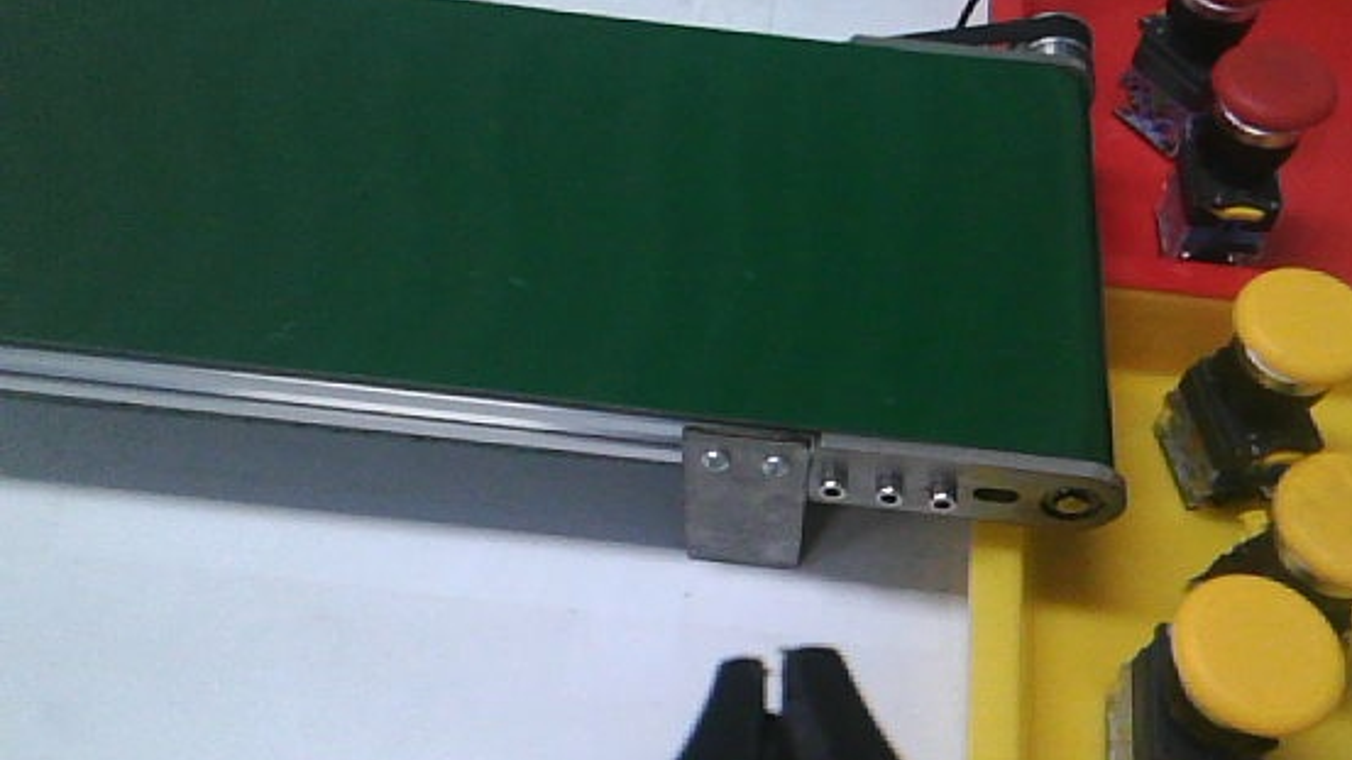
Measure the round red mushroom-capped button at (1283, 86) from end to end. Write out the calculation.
True size ≈ 3.7 cm
Endpoints: (1213, 86), (1336, 86)
Apparent size = 1336 - 1213 = 123 px
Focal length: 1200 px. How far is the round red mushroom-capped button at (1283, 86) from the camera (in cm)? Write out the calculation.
Distance = focal length × true size / apparent size = 1200 × 3.7 / 123 = 36.1 cm
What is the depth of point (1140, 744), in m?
0.307
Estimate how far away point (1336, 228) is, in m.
0.449
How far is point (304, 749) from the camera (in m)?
0.324
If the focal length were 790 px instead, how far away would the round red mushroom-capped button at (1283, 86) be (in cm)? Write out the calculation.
Distance = focal length × true size / apparent size = 790 × 3.7 / 123 = 23.8 cm
